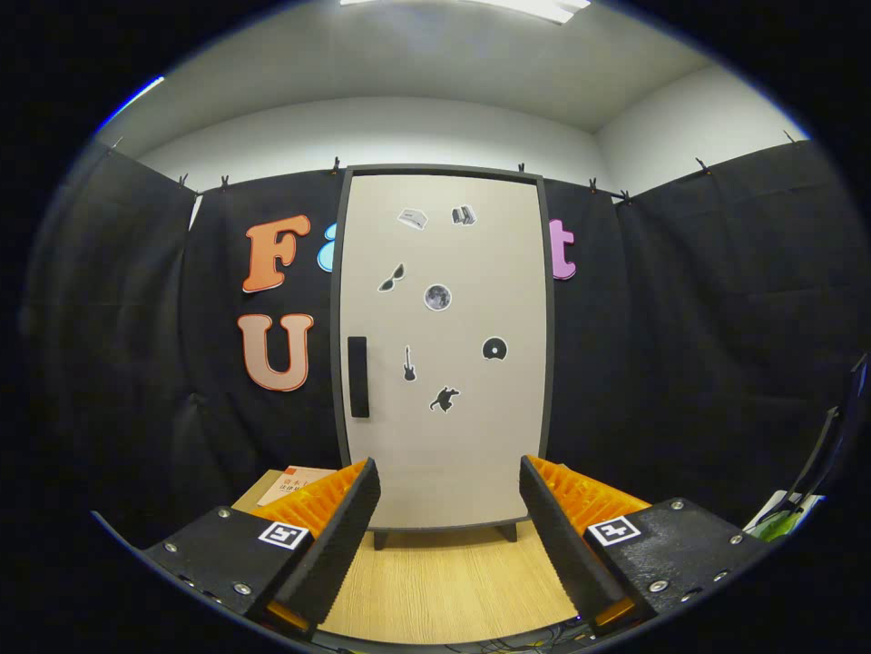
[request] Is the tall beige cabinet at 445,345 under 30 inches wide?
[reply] Yes.
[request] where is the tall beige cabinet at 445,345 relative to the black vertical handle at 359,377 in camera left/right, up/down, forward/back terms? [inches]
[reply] Right 5.2 inches / up 2.2 inches / forward 0.8 inches.
